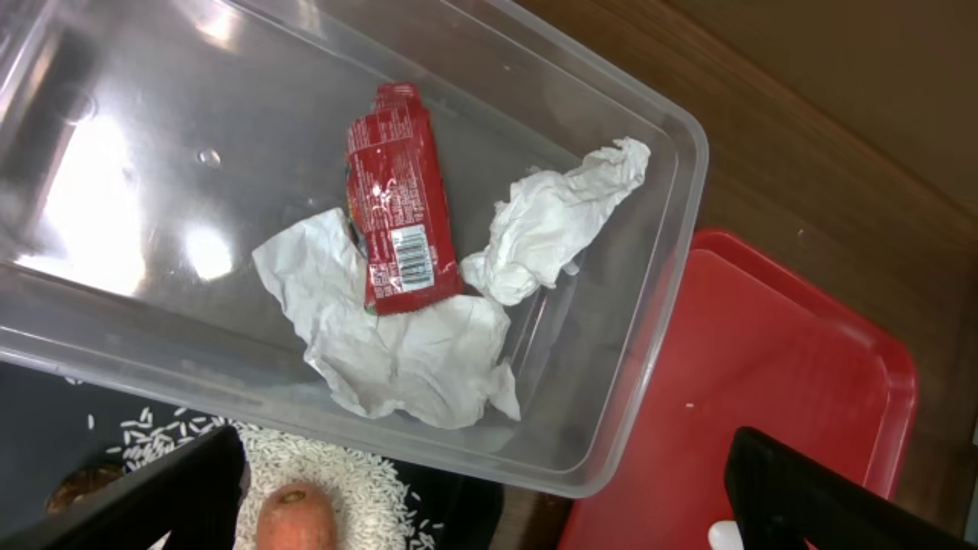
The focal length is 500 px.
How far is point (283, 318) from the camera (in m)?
0.260
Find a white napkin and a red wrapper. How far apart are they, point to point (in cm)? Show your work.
White napkin: pixel (408, 361), depth ≈ 26.0 cm
Red wrapper: pixel (395, 191), depth ≈ 24.9 cm
Difference in the image plane ≈ 8.7 cm
Depth difference = 26.0 − 24.9 = 1.1 cm
Straight-line distance = √(difference in the image plane² + depth difference²) = √(8.7² + 1.1²) = 8.8 cm
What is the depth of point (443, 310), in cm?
27.0
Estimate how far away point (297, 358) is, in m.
0.262
